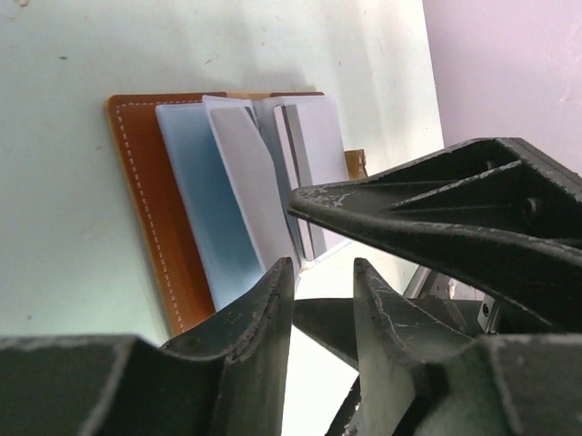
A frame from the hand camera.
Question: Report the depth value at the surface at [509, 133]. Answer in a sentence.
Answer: The surface at [509, 133] has a depth from the camera of 576 mm.

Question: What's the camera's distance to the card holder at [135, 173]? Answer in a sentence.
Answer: The estimated depth of the card holder at [135, 173] from the camera is 149 mm.

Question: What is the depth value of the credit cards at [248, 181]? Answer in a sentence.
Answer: From the lens, the credit cards at [248, 181] is about 170 mm away.

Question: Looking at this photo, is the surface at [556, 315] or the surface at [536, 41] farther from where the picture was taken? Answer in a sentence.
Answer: For the surface at [556, 315] versus the surface at [536, 41], the deeper object is the surface at [536, 41].

